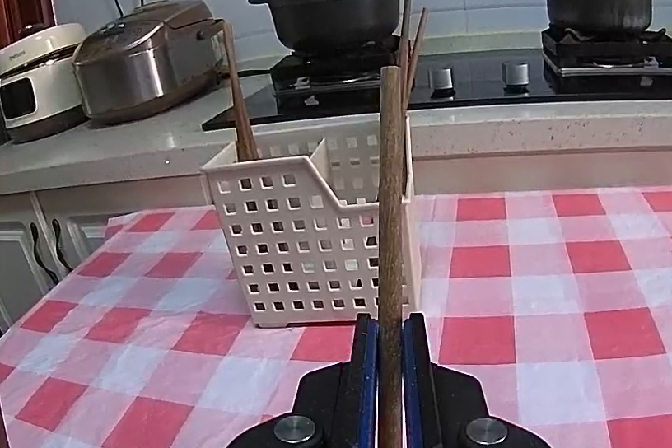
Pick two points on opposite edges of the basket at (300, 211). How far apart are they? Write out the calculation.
Real span: about 16.6 cm
Opposite edges: (288, 127), (302, 323)
Apparent span = sqrt((302 - 288)^2 + (323 - 127)^2) = 196 px
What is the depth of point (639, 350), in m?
0.328
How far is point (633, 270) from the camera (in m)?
0.422
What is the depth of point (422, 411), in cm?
8.7
